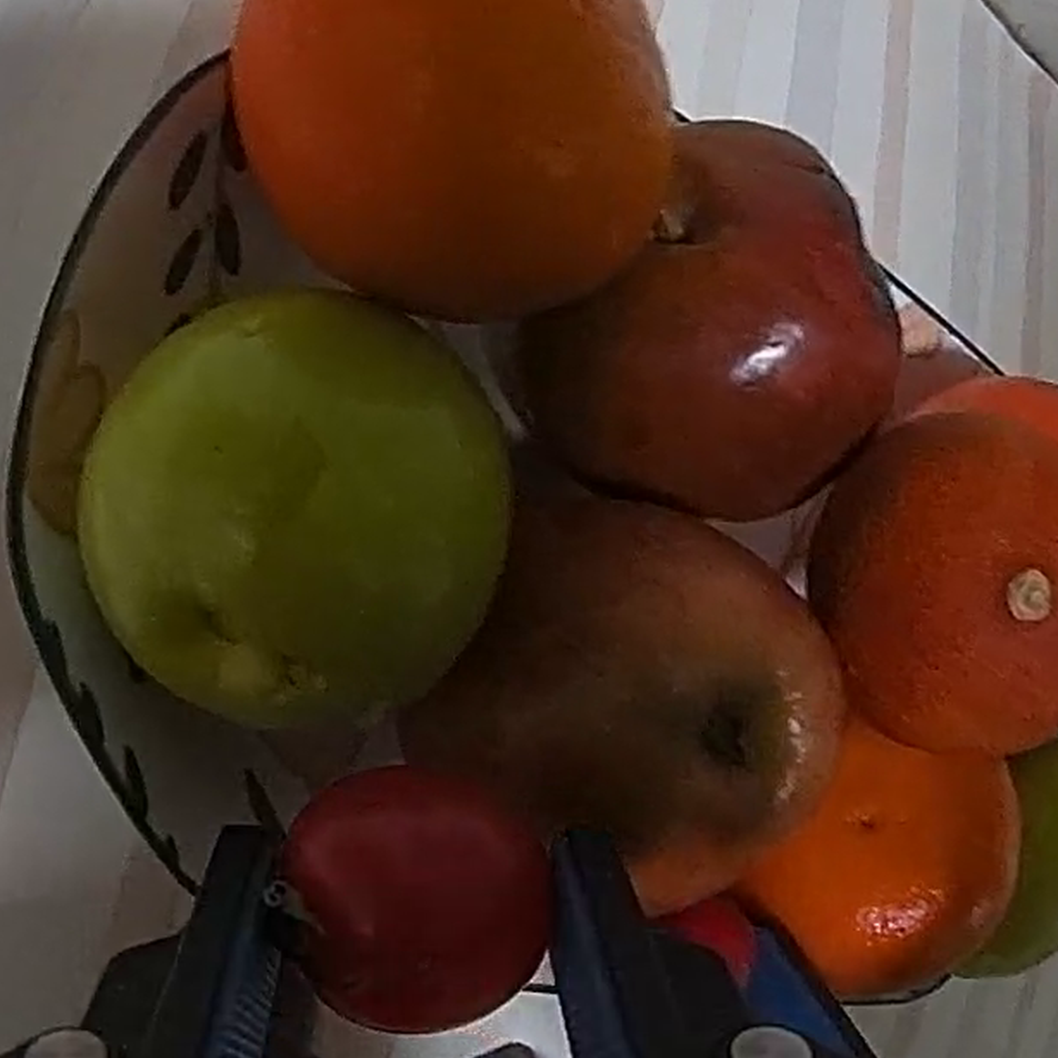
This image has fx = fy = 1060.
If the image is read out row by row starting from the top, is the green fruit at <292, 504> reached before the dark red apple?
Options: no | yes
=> no
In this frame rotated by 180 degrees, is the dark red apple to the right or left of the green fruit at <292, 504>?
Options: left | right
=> left
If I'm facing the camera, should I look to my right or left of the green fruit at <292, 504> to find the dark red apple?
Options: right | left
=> left
